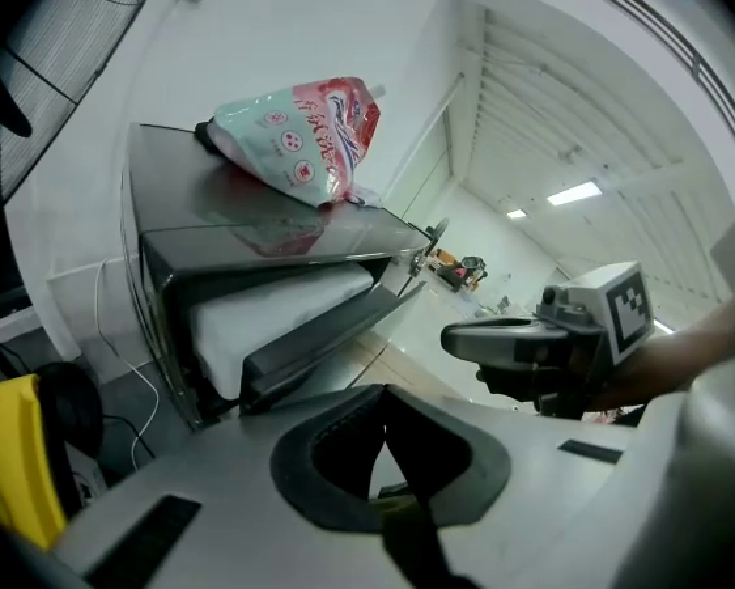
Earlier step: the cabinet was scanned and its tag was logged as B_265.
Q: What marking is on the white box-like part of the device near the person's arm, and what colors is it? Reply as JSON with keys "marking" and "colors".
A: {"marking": "square blocky code pattern", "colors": ["black", "white"]}
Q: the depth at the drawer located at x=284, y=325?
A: 0.125 m
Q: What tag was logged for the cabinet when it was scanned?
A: B_265
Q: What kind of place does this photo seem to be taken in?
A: It looks like a bright indoor room with white walls and ceiling lights.
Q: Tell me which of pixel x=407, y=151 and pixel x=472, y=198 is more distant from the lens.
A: pixel x=472, y=198
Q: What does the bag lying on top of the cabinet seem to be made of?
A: It seems to be made of shiny, flexible plastic.
